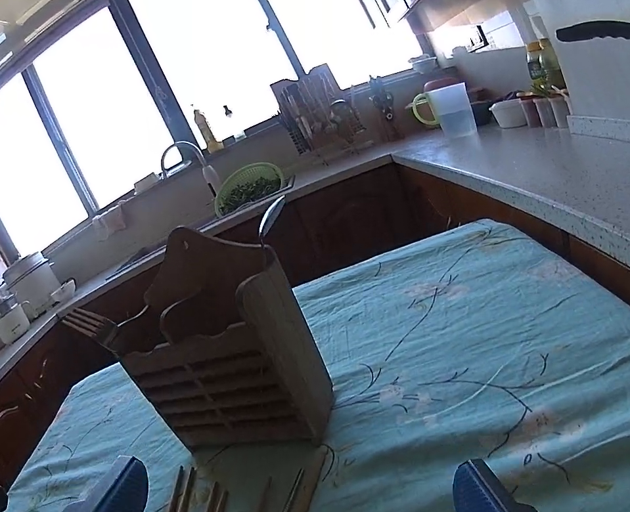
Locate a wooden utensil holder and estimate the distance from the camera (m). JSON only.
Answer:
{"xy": [236, 370], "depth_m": 0.257}

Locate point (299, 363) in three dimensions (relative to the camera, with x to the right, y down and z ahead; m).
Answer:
(-0.010, 0.075, 0.274)

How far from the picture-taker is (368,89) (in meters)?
1.908

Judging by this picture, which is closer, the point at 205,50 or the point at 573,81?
the point at 573,81

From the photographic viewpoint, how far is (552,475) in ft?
0.540

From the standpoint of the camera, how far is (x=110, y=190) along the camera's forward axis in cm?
220.0

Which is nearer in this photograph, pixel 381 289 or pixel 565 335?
pixel 565 335

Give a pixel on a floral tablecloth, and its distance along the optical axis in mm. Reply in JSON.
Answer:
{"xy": [519, 357], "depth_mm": 266}

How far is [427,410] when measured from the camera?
25.6 cm

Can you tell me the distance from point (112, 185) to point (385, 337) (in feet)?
7.500

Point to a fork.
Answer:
(85, 321)

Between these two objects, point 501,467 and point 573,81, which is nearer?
point 501,467

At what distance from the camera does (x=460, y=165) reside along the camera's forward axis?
0.708m

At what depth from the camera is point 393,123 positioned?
1922mm

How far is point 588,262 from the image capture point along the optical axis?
35.4 cm

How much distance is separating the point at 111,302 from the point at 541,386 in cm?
165.6

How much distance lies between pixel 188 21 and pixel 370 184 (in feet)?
5.024

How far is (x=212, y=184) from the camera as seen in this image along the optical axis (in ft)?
6.273

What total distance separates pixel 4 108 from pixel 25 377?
1.898 metres

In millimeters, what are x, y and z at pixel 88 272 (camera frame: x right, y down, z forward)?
(-1333, 38, 2138)
